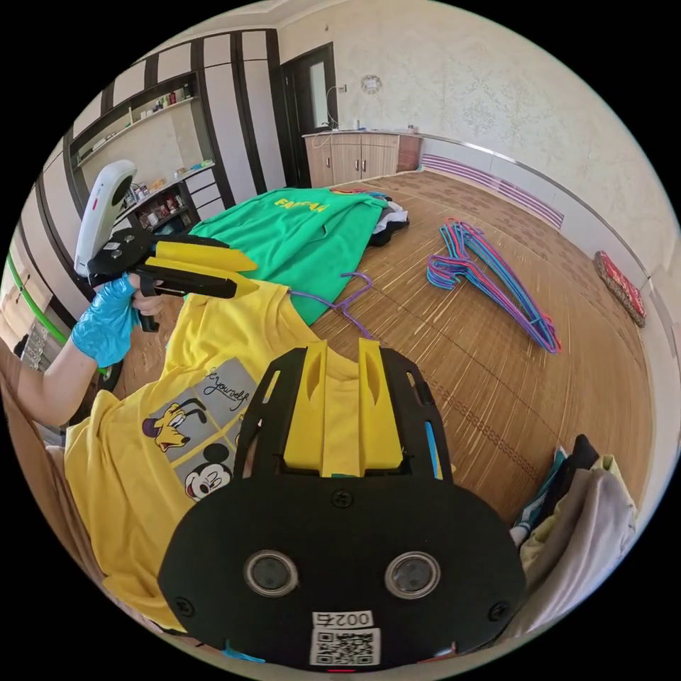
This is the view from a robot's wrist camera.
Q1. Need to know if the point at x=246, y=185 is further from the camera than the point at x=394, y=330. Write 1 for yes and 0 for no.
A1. 1

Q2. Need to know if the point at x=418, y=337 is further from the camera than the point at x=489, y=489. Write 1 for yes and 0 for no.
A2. 1

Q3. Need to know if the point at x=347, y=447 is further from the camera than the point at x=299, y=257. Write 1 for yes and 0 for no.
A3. 0

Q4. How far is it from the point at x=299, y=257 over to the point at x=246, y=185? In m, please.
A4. 3.741 m

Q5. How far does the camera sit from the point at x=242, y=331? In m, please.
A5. 0.329 m

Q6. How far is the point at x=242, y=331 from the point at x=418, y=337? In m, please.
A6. 0.354 m

